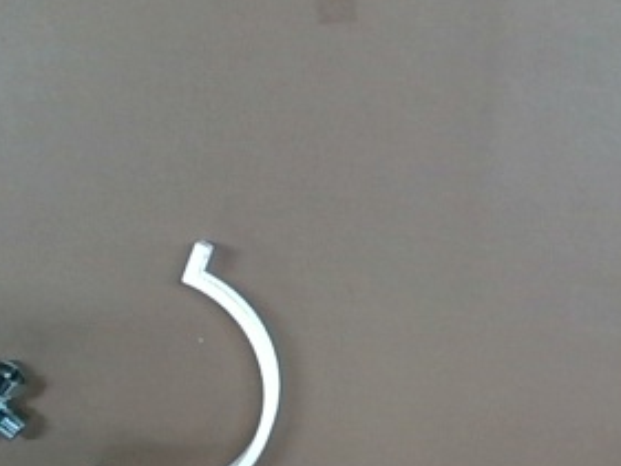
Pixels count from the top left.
Query: Let me know the depth of point <155, 246>. Give it in centimetres. Round it. Don't use digits.
Result: fifty-five centimetres
Query: Point <47, 376> — depth? Give it in centimetres. Round it. Don't use digits.
Result: fifty-six centimetres
Query: Tell me the distance from the viewpoint to point <133, 199>. Give it in centimetres. Round it. Don't use digits.
Result: fifty-four centimetres
Query: How far away does point <23, 433> sit from the point where this was shot? Give it in centimetres. Round it. Don't use digits.
Result: fifty-six centimetres
Query: What's the z-distance of point <343, 361> from the camera? Give it in centimetres. Round it. Don't use digits.
Result: fifty-four centimetres
Query: Distance from point <23, 433> to point <133, 199>? Give it in centimetres. Round it. Don't use digits.
Result: seventeen centimetres
Query: From the camera, how far is point <330, 392>? Give it in centimetres. Round it. Don't use digits.
Result: fifty-four centimetres
Query: Please report the distance between the lens and point <363, 153>. Give it in centimetres. Round it. Don't use digits.
Result: fifty-three centimetres
